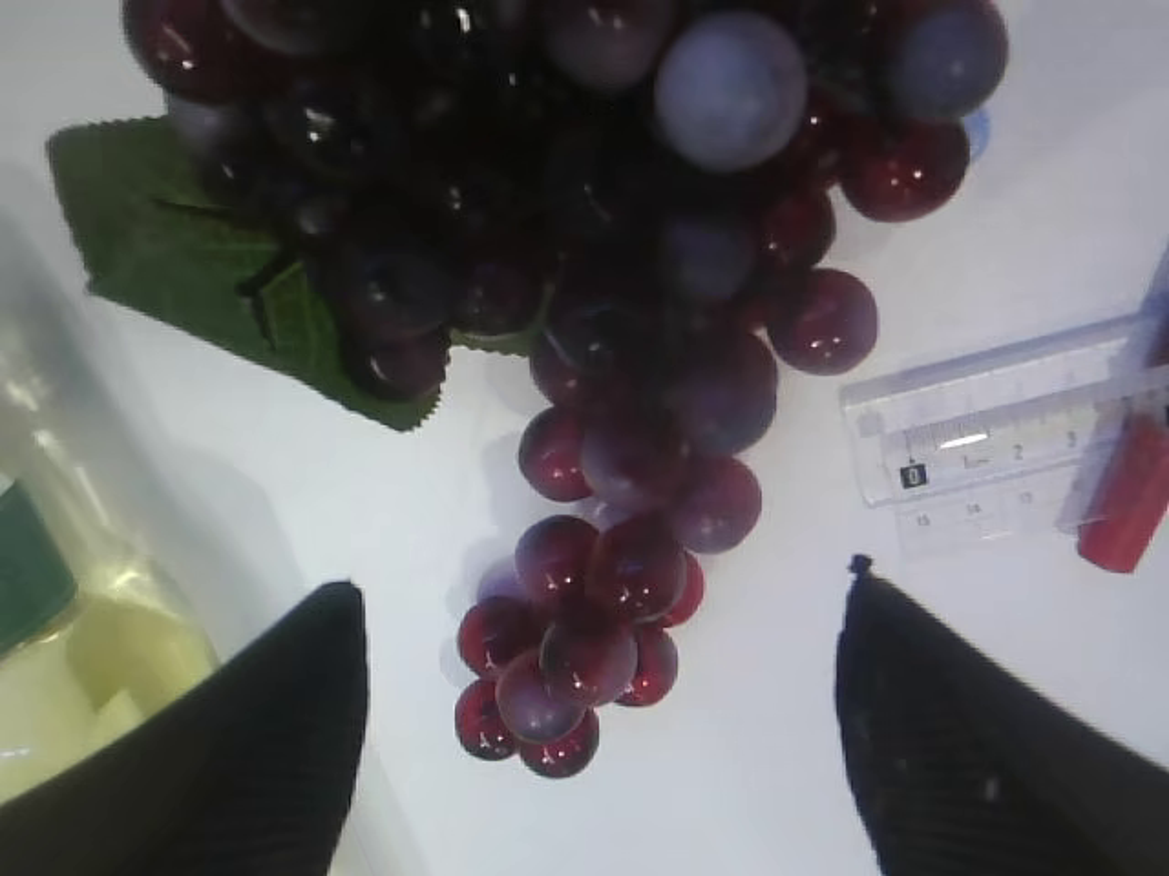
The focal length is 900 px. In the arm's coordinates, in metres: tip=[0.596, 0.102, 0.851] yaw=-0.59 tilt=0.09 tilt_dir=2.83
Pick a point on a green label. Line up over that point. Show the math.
Green label: at (39, 588)
Going straight down, the gripper lands at: (618, 515)
Gap right in the picture ~ -0.117 m
Gap up in the picture ~ -0.028 m
Picture right, in the arm's axes = (cos(yaw), sin(yaw)) = (cos(-0.59), sin(-0.59)) = (0.831, -0.556)
Picture up, in the arm's axes = (-sin(yaw), cos(yaw)) = (0.556, 0.831)
Move = gap right * picture right + gap up * picture up = -0.117 * (0.831, -0.556) + (-0.028) * (0.556, 0.831) = (-0.113, 0.042) m
Target = tip + move = (0.596, 0.102) + (-0.113, 0.042) = (0.483, 0.144) m
Length of the move = sqrt((-0.113)**2 + 0.042**2) = 0.121 m
Already lined up (within 0.02 m)? 0.121 >= 0.02, so no
